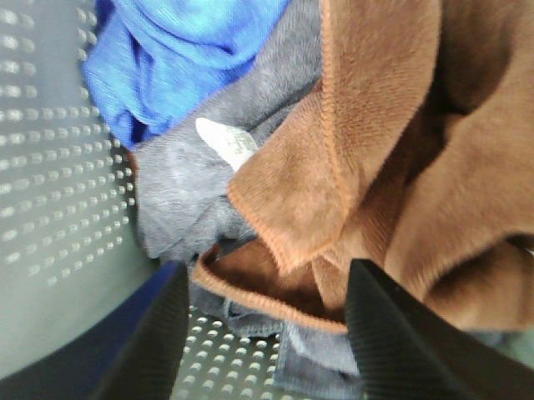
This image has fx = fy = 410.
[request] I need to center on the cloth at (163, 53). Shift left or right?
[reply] left
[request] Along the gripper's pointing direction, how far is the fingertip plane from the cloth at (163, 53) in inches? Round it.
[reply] 5in
